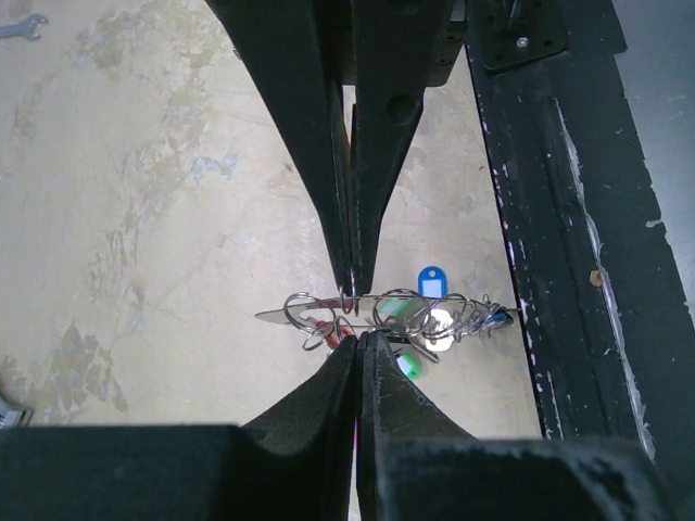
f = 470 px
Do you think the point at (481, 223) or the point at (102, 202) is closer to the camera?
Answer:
point at (481, 223)
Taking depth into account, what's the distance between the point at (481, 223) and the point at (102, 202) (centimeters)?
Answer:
40.2
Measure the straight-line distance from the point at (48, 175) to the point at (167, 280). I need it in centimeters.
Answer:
22.7
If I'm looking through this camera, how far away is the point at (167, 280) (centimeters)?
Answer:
46.9
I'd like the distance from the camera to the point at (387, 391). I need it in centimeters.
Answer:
9.6
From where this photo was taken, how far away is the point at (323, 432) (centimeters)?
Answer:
7.5
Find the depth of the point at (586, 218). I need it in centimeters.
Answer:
33.6
